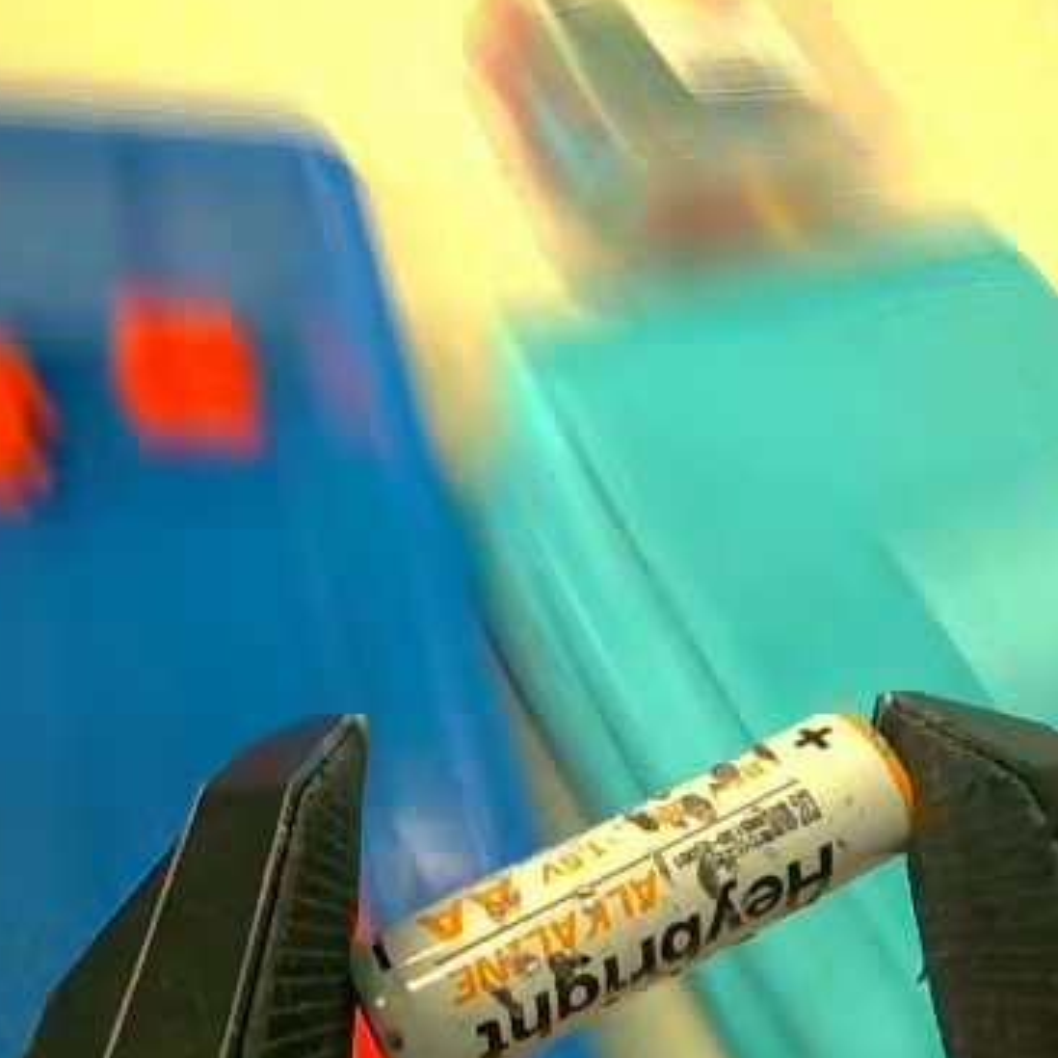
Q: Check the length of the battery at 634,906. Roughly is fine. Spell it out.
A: five centimetres
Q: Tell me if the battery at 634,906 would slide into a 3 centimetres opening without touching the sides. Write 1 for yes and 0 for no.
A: 1
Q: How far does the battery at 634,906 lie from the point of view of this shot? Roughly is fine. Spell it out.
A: nine centimetres
